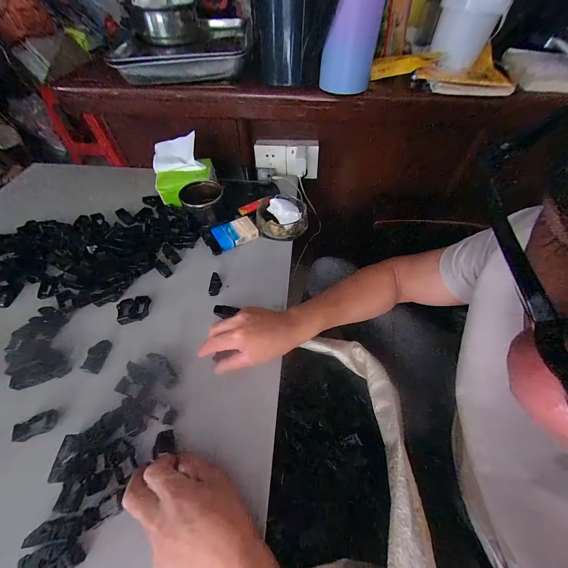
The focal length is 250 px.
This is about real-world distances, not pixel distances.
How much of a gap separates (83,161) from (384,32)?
80.74 inches

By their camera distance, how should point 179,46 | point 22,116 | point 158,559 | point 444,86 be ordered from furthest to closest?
point 22,116, point 179,46, point 444,86, point 158,559

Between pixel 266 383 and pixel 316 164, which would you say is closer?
pixel 266 383

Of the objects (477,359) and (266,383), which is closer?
(477,359)

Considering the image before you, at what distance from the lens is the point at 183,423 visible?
13.20 inches

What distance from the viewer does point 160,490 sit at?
0.819ft

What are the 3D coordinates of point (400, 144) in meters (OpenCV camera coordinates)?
(0.287, -0.344, 0.614)

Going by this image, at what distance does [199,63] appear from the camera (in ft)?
1.641

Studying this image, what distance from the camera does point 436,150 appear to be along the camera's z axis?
1.984 feet

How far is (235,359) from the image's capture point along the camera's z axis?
353 mm

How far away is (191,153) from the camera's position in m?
0.573

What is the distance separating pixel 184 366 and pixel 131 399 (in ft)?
0.259

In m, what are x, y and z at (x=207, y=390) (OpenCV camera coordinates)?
(-0.115, 0.159, 0.371)

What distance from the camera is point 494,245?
27.8 centimetres

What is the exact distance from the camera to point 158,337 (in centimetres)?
40.5

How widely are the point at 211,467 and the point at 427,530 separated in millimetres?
254

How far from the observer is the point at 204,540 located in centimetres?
23.6

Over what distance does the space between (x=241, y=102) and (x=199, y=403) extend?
0.596 m

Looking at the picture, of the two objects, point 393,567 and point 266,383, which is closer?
point 393,567

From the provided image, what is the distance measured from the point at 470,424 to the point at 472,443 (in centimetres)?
2.1

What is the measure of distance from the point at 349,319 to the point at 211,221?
1.216ft

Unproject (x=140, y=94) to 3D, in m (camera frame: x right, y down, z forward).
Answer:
(-0.316, -0.418, 0.547)

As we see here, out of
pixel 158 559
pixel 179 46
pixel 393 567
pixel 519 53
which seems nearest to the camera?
pixel 158 559
